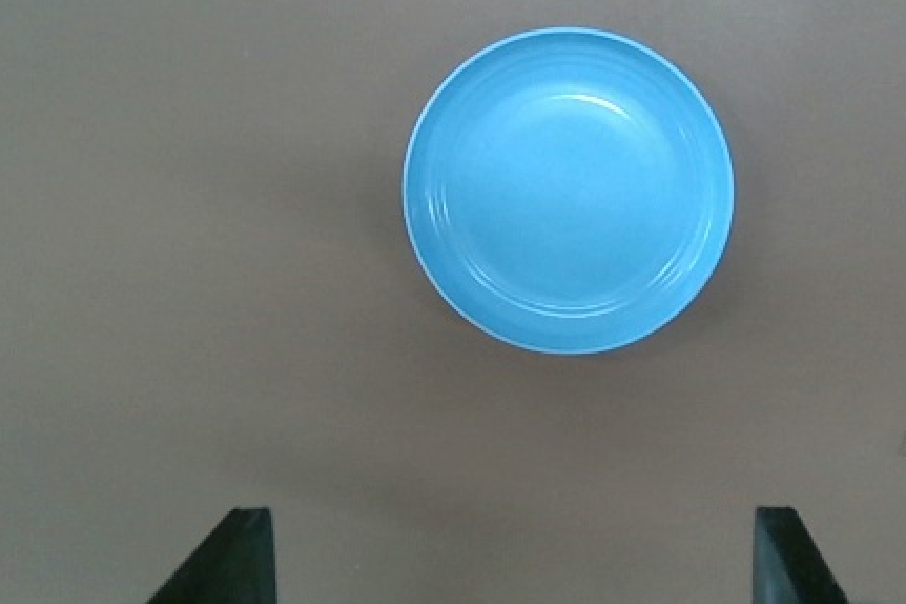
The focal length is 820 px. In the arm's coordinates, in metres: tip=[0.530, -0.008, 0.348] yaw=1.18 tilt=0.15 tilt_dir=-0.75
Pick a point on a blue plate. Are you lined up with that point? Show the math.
Blue plate: pixel (568, 175)
Going straight down, the gripper lands at: (580, 190)
Gap right in the image ≈ -0.007 m
Gap up in the image ≈ 0.009 m
Image right, in the arm's axes = (cos(yaw), sin(yaw)) = (cos(1.18), sin(1.18)) = (0.381, 0.925)
Image up, in the arm's axes = (-sin(yaw), cos(yaw)) = (-0.925, 0.381)
Move = gap right · image right + gap up · image up = -0.007 · (0.381, 0.925) + 0.009 · (-0.925, 0.381) = (-0.011, -0.003) m
Target = tip + move = (0.530, -0.008) + (-0.011, -0.003) = (0.519, -0.011) m
Distance to move = √((-0.011)² + (-0.003)²) = 0.011 m
Lined up (within 0.02 m)? 0.011 < 0.02, so yes
